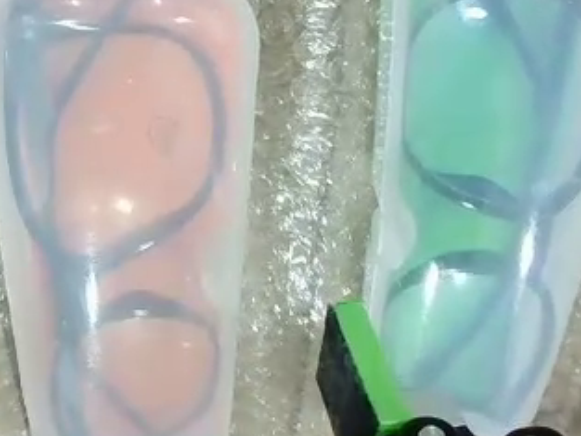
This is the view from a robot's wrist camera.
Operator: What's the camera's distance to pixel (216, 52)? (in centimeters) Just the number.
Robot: 15.0
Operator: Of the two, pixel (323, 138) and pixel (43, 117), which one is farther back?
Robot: pixel (323, 138)
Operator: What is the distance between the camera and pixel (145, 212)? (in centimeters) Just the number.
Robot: 16.4
